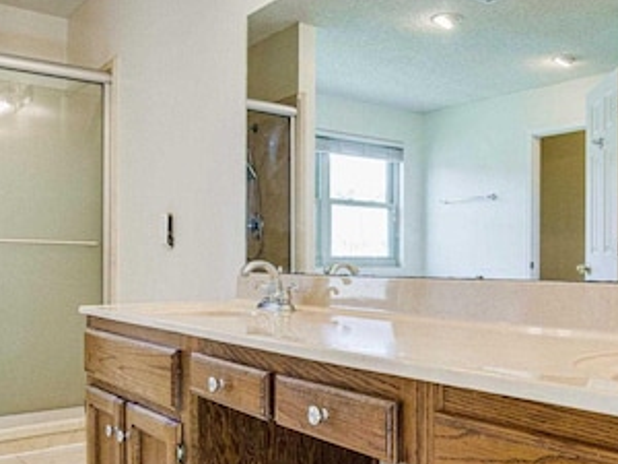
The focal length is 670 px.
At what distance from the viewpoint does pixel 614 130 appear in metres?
1.26

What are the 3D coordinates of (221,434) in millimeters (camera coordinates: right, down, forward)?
(-187, 450, 1508)

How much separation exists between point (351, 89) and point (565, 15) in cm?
67

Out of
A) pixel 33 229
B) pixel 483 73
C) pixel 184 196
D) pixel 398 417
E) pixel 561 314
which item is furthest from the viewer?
pixel 33 229

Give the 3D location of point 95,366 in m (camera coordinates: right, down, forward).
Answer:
(-0.59, 0.38, 1.98)

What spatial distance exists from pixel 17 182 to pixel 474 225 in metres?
2.80

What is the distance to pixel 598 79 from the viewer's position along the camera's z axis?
1308 mm

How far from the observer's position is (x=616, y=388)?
2.14 feet

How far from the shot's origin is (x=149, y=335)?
172 centimetres

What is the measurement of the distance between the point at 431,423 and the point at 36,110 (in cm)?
333

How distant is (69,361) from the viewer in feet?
12.1

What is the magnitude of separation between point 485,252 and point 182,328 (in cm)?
70

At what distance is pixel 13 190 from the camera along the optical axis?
3.66 meters

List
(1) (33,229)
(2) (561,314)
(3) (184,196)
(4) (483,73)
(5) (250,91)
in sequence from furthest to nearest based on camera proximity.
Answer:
(1) (33,229)
(3) (184,196)
(5) (250,91)
(4) (483,73)
(2) (561,314)

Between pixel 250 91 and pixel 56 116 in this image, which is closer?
pixel 250 91

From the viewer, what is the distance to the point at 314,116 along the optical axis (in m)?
2.02

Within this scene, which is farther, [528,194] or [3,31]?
[3,31]

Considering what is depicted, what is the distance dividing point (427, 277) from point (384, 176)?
1.11 feet

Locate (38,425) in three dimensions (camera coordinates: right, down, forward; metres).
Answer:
(-1.30, 0.96, 3.48)

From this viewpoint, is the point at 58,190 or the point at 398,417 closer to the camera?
the point at 398,417

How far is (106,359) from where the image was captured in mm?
1913

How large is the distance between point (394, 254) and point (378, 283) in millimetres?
94

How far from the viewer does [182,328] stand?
58.9 inches
